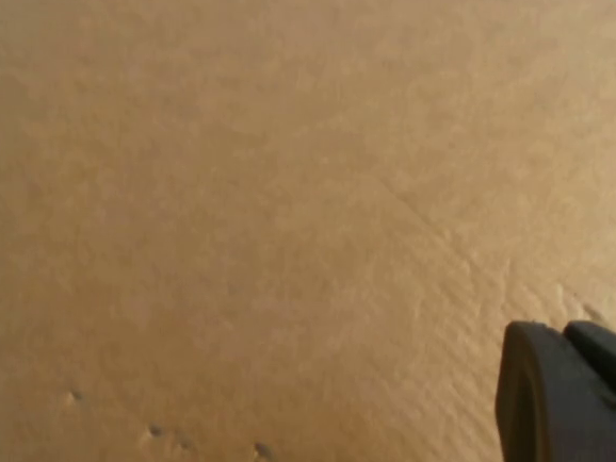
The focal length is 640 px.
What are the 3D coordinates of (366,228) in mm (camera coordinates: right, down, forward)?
(16, -1, 182)

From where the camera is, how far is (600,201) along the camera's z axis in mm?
206

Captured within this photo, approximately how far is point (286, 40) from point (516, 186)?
0.097 metres

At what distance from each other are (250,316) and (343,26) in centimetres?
13.9

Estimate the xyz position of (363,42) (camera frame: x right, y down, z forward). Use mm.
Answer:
(21, -71, 244)

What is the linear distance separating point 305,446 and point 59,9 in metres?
0.173

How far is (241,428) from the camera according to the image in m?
0.137

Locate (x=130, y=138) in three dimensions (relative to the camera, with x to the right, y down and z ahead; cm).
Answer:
(-5.2, -2.7, 19.0)

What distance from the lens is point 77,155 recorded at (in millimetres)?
182

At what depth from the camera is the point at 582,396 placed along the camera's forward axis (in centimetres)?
8.8

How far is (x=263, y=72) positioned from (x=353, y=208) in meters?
0.066

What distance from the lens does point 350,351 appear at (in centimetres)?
15.4

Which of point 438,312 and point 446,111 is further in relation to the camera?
point 446,111

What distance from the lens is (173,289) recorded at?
158 mm

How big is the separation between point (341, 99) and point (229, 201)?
63 millimetres

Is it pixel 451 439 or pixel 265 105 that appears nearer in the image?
pixel 451 439

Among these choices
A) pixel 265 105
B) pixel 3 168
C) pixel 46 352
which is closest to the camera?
pixel 46 352

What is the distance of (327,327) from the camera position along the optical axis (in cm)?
15.7

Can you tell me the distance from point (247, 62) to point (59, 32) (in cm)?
6.3

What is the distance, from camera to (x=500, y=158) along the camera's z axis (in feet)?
0.698

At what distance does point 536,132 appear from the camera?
8.86 inches

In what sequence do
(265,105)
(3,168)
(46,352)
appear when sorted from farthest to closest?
(265,105) > (3,168) > (46,352)
